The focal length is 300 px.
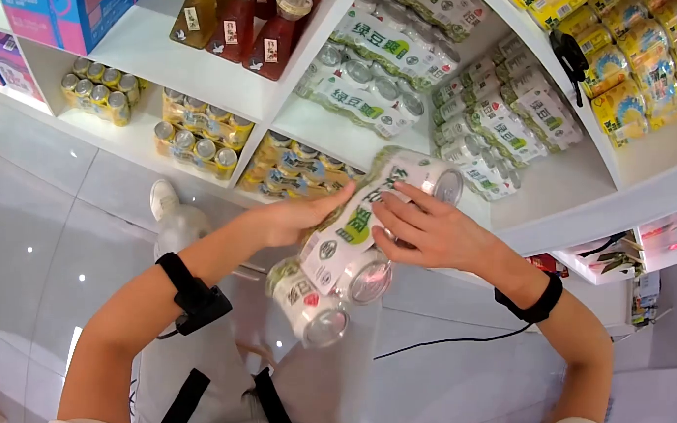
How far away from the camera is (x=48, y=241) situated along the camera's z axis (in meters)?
0.636

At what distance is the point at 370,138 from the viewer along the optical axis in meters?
0.635

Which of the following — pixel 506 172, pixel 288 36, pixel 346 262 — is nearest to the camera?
pixel 346 262

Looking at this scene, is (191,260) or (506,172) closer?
(191,260)

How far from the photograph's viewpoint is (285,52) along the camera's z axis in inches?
19.85

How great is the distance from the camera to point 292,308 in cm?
31.0

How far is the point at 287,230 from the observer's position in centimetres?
35.0

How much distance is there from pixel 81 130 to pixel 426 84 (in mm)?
1020

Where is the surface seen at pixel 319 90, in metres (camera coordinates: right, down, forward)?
(-0.032, -0.233, 0.551)

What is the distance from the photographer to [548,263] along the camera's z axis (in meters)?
1.393

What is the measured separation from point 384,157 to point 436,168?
80mm

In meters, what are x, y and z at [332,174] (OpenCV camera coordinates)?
(-0.013, -0.087, 0.705)

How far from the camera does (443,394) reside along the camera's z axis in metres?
1.397

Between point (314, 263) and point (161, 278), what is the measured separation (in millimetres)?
166

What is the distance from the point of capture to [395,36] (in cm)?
46.9

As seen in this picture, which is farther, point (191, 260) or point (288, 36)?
point (288, 36)

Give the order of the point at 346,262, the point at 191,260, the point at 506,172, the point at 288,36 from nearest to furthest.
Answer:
the point at 191,260
the point at 346,262
the point at 288,36
the point at 506,172

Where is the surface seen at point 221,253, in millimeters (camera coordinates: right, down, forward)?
(-119, 45, 293)

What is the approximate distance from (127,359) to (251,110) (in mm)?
453

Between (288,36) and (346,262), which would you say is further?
(288,36)

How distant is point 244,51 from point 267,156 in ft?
0.835

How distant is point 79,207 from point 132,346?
85.8cm

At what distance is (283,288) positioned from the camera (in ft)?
1.101
